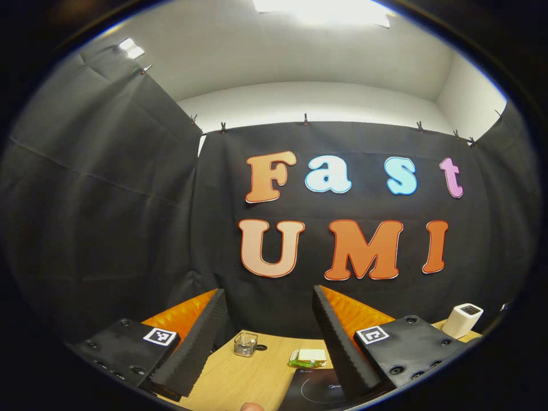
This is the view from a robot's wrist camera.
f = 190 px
In this image, the depth of the spot at (170, 112) is roughly 79cm.
In this image, the depth of the spot at (107, 212) is roughly 43cm.
Along the camera's viewing axis, the spot at (254, 234) is 91cm out.
Relative to the camera, the spot at (313, 102) sits at a depth of 183cm.
The distance between the lens and the spot at (342, 157) is 90cm.
The range from the camera to the spot at (213, 231) is 95cm.
